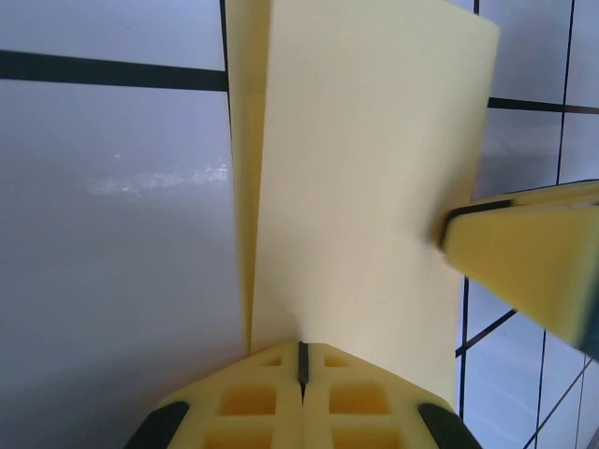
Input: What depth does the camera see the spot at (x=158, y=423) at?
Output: 6 cm
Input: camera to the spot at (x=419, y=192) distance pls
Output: 12 cm
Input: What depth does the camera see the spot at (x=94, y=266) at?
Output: 6 cm
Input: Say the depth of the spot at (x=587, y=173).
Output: 24 cm
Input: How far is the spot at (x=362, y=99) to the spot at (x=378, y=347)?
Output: 8 cm
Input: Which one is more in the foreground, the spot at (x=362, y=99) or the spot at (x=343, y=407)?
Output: the spot at (x=343, y=407)
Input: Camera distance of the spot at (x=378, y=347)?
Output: 12 cm
